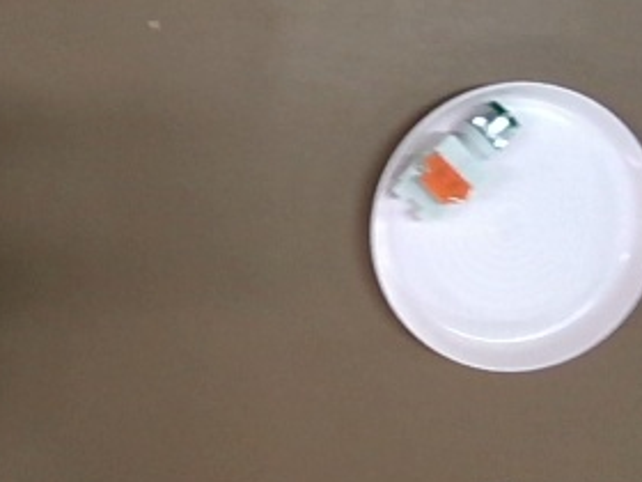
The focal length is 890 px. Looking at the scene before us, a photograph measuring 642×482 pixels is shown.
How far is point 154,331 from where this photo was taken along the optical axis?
571mm

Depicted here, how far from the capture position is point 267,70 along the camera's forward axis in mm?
546

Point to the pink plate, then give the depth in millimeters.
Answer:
[556,285], 590 millimeters

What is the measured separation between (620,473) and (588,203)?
0.19 m

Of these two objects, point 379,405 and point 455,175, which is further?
point 379,405

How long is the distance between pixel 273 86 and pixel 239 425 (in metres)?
0.22

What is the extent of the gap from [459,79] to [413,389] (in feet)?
0.67

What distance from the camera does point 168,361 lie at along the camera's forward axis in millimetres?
575

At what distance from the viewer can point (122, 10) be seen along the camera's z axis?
530 millimetres

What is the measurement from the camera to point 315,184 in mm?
564

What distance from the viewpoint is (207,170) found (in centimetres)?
55.4

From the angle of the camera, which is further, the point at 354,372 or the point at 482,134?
the point at 354,372

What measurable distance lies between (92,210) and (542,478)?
35.0 centimetres

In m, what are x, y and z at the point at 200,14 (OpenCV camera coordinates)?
(-0.074, -0.139, 0.535)

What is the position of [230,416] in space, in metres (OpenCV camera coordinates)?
(-0.060, 0.114, 0.587)

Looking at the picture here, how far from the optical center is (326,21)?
0.55 meters

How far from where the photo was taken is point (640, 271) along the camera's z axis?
58.4cm
